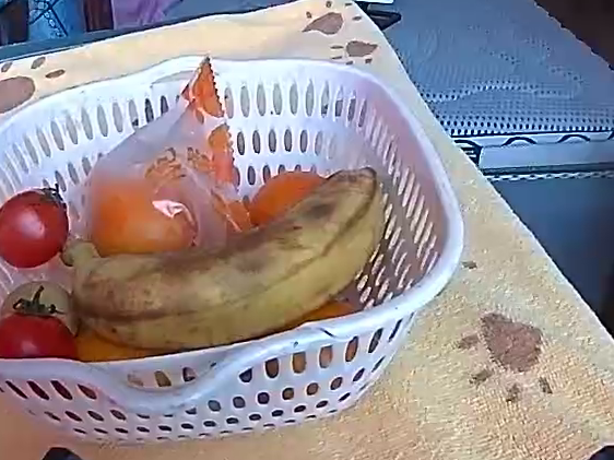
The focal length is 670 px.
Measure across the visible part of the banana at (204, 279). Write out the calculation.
Actual size ≈ 9.9 cm
Endpoints: (78, 313), (381, 232)
Apparent size = √((381 - 78)² + (313 - 232)²) = 314 px
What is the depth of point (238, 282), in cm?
18.6
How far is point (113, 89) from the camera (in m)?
0.270
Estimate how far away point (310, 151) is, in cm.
28.8
